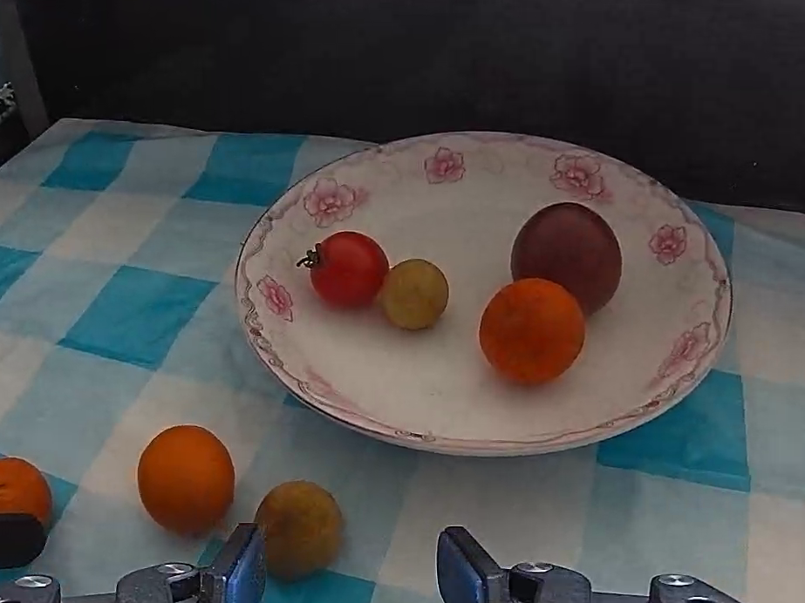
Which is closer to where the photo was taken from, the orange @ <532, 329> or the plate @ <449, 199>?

The orange is nearer the lens.

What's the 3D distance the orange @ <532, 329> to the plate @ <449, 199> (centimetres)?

Looks like 10.8 cm.

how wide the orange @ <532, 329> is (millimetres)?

It measures about 32 mm.

